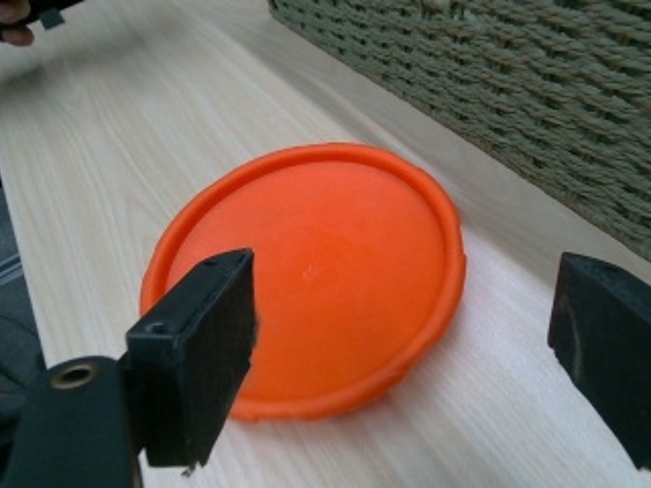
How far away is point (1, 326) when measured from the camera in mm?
357

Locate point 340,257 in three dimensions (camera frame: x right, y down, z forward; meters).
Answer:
(0.008, 0.007, 0.218)

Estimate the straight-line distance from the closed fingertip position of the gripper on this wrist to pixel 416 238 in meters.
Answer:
0.099

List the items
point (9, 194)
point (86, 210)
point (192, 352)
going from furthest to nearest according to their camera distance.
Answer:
point (9, 194), point (86, 210), point (192, 352)

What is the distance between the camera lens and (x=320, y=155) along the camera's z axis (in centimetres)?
24.7

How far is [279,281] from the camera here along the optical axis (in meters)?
0.218

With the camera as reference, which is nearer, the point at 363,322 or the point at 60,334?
the point at 363,322

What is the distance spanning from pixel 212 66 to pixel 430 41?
0.680 ft

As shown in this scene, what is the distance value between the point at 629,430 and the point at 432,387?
0.107 metres

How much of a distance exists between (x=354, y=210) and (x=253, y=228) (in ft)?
0.179

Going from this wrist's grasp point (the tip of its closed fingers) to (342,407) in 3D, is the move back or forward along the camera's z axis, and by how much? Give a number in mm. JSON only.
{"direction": "forward", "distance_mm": 50}

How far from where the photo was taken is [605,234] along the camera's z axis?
195mm

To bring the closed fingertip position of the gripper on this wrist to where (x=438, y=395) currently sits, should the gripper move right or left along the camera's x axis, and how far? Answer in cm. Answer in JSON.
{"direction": "right", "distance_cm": 2.7}

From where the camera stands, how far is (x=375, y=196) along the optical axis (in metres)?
0.227

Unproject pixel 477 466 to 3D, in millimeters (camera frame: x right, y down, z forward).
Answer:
(54, 80, 154)

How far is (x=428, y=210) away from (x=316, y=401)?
10.3 centimetres

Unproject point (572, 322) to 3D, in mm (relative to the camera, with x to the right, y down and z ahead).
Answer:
(51, 16, 88)

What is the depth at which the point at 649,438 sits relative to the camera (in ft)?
0.217

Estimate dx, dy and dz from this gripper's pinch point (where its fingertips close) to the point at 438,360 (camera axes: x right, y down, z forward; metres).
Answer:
(0.029, 0.042, 0.069)

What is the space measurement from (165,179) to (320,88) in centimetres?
12.4

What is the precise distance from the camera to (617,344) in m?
0.074

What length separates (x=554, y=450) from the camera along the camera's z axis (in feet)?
0.494

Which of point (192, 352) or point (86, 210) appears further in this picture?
point (86, 210)

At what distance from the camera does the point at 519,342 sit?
176 millimetres

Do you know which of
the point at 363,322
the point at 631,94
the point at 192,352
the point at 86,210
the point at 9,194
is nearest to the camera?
the point at 192,352

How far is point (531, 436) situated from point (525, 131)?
0.135 m

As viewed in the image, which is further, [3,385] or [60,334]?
[3,385]
